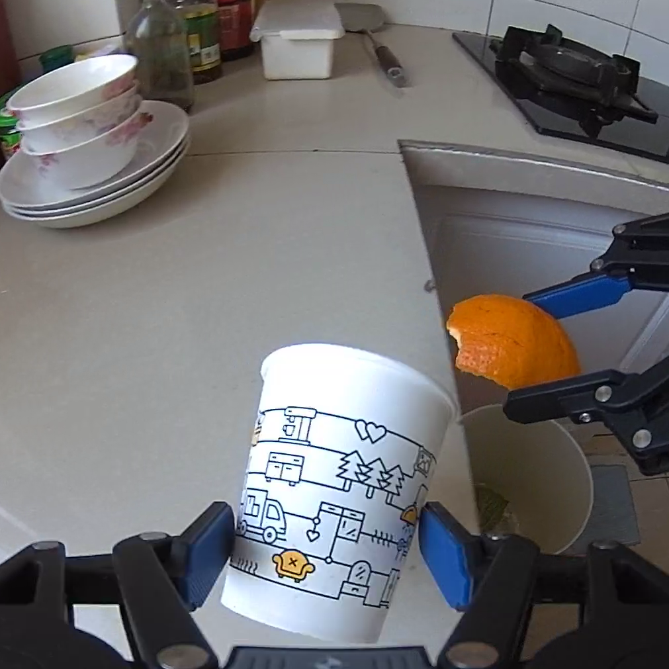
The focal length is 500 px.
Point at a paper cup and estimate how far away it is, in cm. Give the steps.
Location: (341, 501)
Endpoints: (294, 632), (370, 352)
Size in pixels = sqrt((370 - 294)^2 + (632 - 352)^2) = 290 px
Physical size: about 8.0 cm
Distance = focal length * physical size / size in pixels = 500 * 8.0 / 290 = 13.8 cm
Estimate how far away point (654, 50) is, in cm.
70.0
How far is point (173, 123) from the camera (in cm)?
37.7
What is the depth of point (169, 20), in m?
0.381
